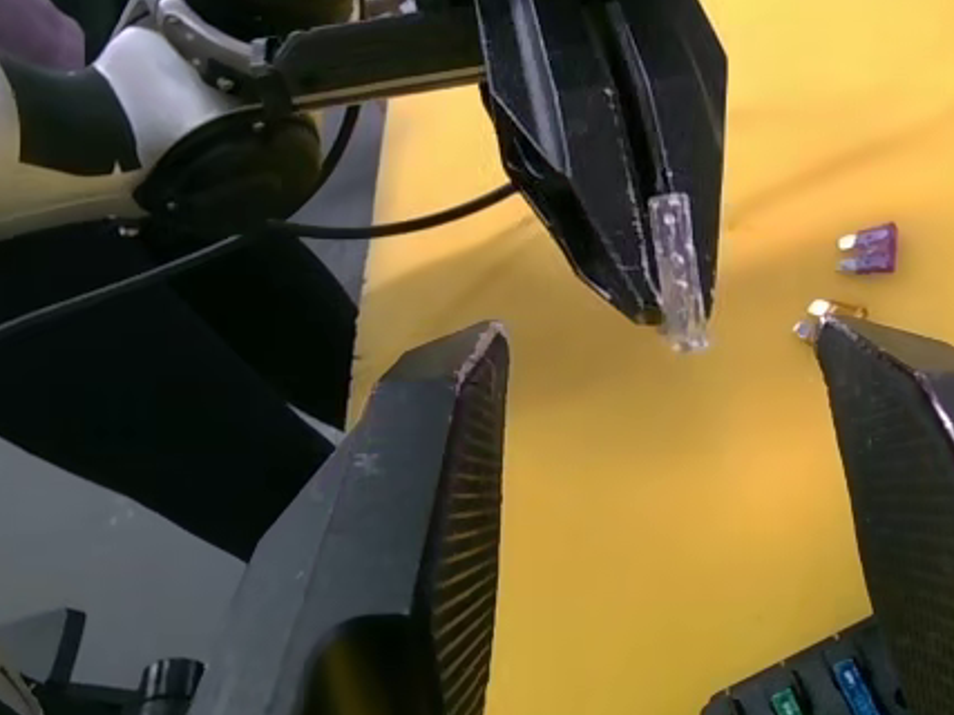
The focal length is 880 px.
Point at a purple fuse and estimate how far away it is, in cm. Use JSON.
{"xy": [870, 246], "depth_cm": 28.0}
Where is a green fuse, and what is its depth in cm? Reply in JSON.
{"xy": [787, 704], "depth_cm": 18.4}
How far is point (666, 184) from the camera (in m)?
0.116
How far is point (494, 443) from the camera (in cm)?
8.5
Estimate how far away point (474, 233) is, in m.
0.387
